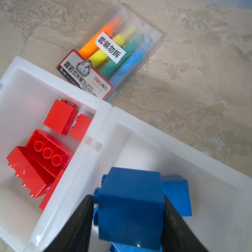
depth at the blue lego near (130, 205) (centimetres): 8
depth of the spot at (231, 175) (centimetres): 10
camera range to the spot at (137, 108) (centimetres): 20
the spot at (204, 132) camera distance (centimetres): 18
farther from lens, the spot at (90, 189) or the spot at (91, 7): spot at (91, 7)
depth to the spot at (87, 85) (centimetres): 20
depth reading for the spot at (207, 152) (centimetres): 18
